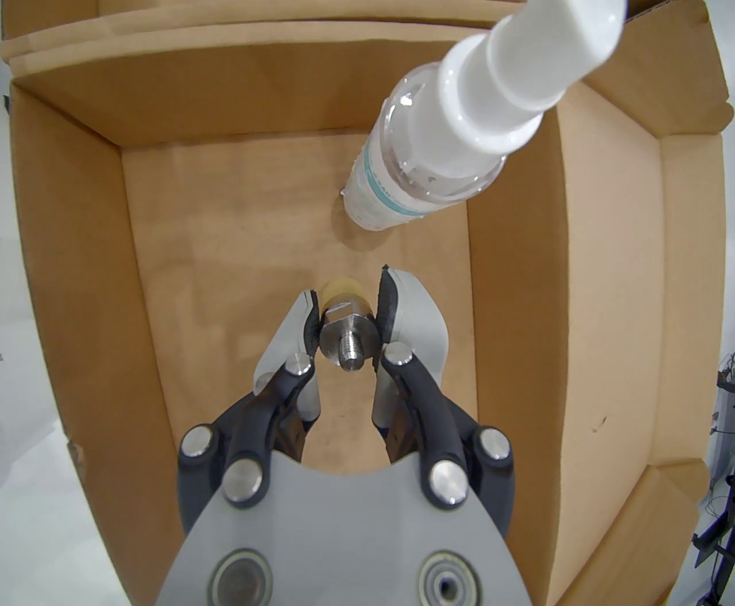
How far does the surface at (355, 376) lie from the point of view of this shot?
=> 18.4 cm.
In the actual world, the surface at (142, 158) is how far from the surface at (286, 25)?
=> 11.3 cm.
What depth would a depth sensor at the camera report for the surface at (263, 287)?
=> 16.8 cm.
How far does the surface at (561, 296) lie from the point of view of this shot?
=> 12.9 cm.
